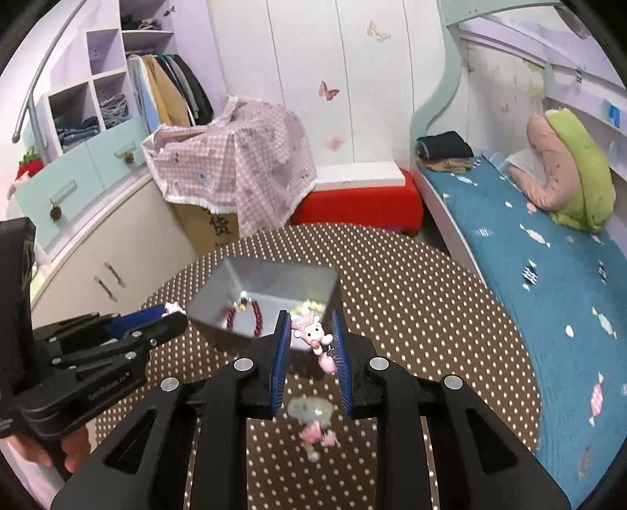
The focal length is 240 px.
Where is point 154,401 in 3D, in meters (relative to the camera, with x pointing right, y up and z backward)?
(-0.045, -0.041, -0.051)

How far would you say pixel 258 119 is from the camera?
92.6 centimetres

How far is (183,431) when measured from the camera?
50 millimetres

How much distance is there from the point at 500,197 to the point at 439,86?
0.78 metres

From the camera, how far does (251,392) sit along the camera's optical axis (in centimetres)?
6.5

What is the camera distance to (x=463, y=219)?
847mm

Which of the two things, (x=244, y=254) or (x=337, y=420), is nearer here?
(x=337, y=420)

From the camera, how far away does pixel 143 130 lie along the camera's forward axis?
855 mm

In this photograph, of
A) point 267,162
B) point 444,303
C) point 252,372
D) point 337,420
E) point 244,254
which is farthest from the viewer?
point 267,162

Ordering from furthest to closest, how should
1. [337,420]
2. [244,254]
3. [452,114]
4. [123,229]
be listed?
[452,114]
[123,229]
[244,254]
[337,420]

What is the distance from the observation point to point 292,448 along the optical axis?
0.573 feet

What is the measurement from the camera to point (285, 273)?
27.5cm

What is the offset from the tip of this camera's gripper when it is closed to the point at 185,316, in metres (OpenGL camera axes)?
(-0.098, -0.007, -0.040)

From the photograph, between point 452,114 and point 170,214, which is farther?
point 452,114

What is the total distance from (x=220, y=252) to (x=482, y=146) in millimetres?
1790

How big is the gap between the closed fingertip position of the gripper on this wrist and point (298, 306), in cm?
16.7

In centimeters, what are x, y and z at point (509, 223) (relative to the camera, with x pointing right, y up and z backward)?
(86.3, 15.9, -77.2)

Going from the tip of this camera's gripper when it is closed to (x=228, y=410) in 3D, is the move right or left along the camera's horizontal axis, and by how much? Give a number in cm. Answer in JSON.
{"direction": "left", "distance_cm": 2.2}

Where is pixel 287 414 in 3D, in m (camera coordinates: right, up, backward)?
(-0.021, -0.150, -0.202)

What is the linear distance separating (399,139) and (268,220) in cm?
107.0

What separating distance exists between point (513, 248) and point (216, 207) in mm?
1167

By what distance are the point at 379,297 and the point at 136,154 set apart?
3.878 feet

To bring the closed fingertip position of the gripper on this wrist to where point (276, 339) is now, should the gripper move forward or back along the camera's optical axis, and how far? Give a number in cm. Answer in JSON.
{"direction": "back", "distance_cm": 3.8}

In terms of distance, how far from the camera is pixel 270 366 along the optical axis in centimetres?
7.6

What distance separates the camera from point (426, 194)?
3.968ft

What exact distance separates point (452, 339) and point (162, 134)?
120.5cm

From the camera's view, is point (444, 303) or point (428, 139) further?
point (428, 139)
